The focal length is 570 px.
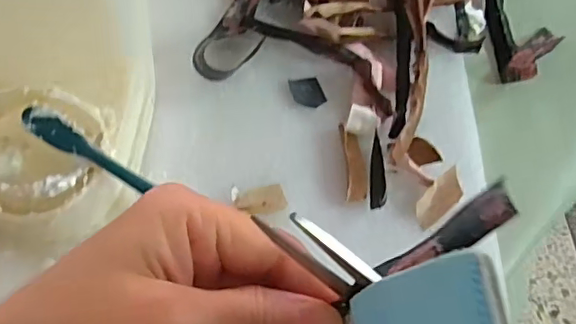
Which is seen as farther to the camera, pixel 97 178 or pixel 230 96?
pixel 230 96

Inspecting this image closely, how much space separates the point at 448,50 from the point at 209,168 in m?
0.17

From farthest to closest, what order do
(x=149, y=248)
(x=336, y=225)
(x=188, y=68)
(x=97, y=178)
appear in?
(x=188, y=68), (x=336, y=225), (x=97, y=178), (x=149, y=248)

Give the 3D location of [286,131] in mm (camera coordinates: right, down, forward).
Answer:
(-1, -18, 329)

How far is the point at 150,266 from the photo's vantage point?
165 mm

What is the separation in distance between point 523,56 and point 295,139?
6.23 inches

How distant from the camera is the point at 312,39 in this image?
34.6 centimetres

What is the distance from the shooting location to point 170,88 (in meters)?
0.33

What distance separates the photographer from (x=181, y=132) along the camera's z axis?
0.32 m

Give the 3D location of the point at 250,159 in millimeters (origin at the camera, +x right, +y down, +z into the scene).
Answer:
(-21, -1, 322)

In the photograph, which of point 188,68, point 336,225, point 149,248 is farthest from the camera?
point 188,68

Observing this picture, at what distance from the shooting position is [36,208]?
259 mm

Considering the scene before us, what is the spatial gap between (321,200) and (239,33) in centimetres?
11.6

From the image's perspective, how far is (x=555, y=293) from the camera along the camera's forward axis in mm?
1028

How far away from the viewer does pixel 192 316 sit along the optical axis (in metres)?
0.15

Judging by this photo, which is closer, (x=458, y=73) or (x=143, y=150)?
(x=143, y=150)

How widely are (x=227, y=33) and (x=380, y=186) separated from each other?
0.13 meters

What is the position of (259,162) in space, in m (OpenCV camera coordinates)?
(-0.016, 0.000, 0.321)

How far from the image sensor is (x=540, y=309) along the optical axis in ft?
3.34

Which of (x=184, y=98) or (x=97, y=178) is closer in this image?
(x=97, y=178)

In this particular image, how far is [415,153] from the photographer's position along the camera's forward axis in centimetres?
32.3

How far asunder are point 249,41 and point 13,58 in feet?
0.44

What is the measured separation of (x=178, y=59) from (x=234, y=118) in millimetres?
50
